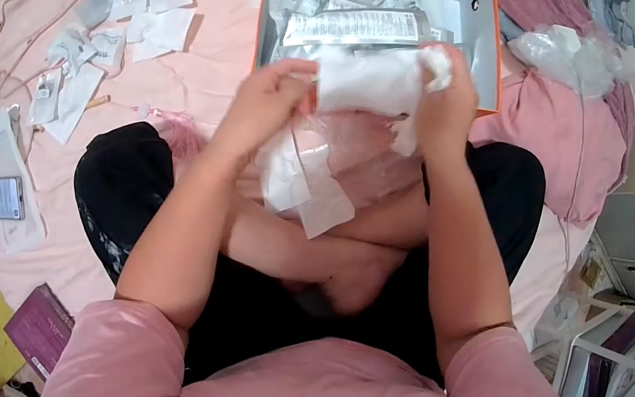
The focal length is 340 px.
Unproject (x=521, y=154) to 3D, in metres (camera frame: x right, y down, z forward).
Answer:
(0.279, -0.049, 0.405)

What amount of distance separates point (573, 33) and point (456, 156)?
0.430 m

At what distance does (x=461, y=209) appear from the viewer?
295 millimetres

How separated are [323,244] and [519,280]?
36.3cm

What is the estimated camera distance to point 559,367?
0.476 metres

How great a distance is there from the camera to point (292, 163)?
46.8 cm

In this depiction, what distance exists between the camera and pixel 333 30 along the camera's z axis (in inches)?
15.96

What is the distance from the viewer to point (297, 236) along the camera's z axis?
1.403ft

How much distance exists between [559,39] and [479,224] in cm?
39.4

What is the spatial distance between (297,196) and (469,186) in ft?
0.774

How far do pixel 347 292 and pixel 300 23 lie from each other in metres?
0.351

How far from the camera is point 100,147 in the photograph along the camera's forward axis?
32.1cm

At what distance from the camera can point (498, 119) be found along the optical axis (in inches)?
18.42

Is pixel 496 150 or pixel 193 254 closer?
pixel 193 254

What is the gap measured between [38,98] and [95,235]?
12.18 inches

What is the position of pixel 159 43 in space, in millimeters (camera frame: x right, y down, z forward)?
(-242, -231, 442)

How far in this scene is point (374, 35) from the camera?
0.411m

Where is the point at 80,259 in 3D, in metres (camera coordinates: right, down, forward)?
(-0.365, 0.111, 0.438)

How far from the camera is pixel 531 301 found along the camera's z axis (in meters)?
0.511
